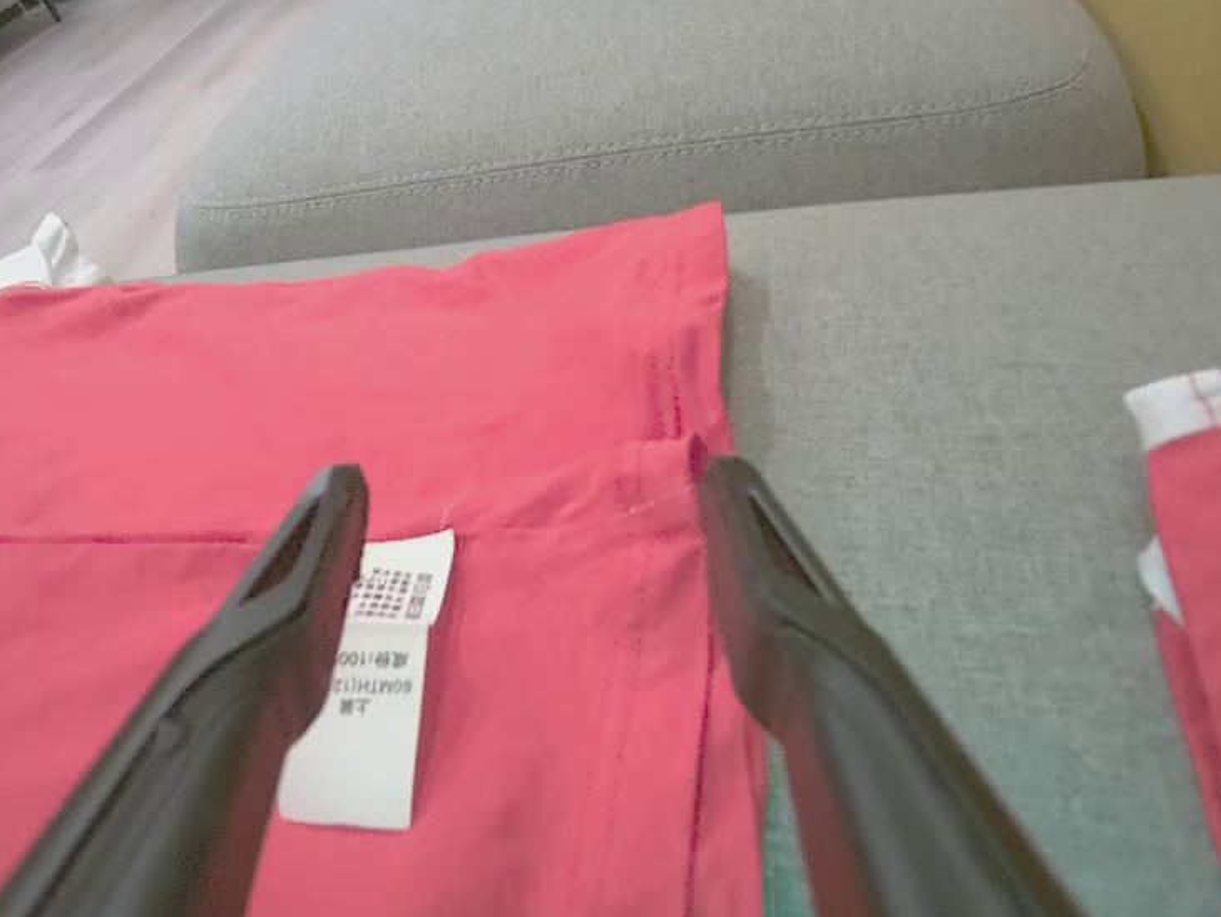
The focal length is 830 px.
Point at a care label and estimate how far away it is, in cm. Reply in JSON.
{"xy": [345, 785], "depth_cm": 14.4}
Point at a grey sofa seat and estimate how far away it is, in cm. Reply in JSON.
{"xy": [710, 2], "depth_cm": 45.8}
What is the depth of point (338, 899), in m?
0.133
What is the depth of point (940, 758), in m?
0.065
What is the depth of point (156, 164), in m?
1.511
